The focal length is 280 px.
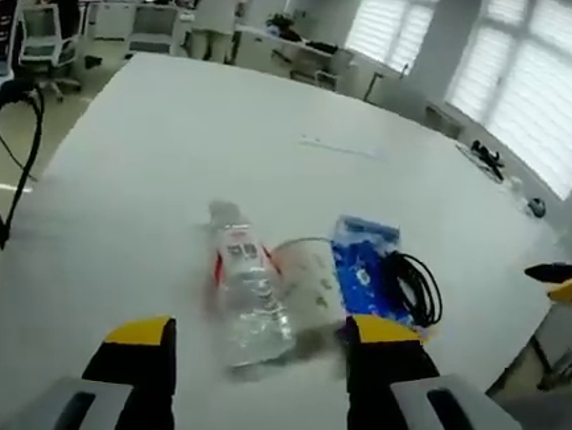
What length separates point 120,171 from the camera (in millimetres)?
335

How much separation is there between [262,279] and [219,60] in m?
2.906

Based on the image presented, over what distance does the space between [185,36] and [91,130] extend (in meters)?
2.633

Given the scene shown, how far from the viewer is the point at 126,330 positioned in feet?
0.292

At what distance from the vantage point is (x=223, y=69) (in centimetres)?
88.4

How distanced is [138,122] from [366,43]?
4.440m

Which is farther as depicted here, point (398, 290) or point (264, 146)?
point (264, 146)

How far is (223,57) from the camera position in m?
2.516

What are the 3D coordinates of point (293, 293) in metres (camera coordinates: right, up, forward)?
(0.007, -0.066, 0.230)

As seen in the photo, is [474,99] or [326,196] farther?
[474,99]

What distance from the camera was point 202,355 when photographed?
210 mm

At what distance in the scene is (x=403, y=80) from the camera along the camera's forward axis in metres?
3.111

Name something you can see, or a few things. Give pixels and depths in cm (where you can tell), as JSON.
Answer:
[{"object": "blue packet", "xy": [363, 265], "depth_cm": 33.0}, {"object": "coiled black cable", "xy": [410, 285]}, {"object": "clear plastic bottle", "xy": [249, 294]}, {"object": "paper cup", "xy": [307, 267], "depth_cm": 24.3}, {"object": "white table", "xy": [225, 132], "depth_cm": 51.3}]

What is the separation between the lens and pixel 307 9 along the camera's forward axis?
16.926 ft

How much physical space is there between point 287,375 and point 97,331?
171mm

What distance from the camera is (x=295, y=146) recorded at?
1.881 feet

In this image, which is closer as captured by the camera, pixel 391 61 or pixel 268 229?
pixel 268 229

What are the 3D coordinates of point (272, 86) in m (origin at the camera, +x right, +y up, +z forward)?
(-0.040, 0.438, 0.888)
